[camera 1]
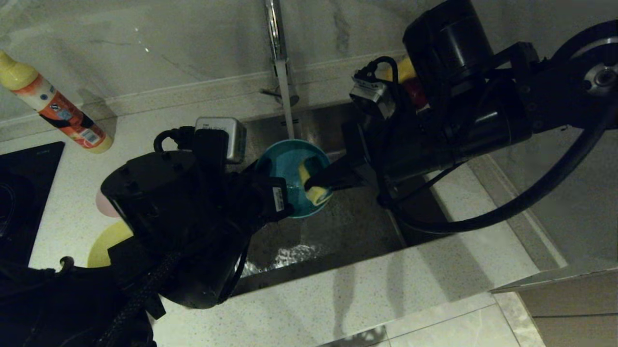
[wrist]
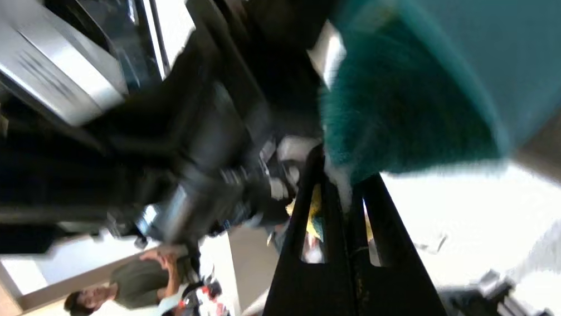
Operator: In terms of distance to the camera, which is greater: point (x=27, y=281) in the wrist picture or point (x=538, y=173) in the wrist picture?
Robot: Point (x=27, y=281) in the wrist picture.
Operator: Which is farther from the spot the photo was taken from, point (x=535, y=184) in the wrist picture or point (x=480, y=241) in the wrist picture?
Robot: Point (x=480, y=241) in the wrist picture.
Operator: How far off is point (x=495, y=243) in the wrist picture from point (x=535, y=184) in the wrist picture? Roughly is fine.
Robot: Roughly 7cm.
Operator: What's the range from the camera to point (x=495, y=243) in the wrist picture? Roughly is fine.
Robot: Roughly 27cm.
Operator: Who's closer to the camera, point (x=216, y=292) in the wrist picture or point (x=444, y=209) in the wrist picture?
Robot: Point (x=444, y=209) in the wrist picture.
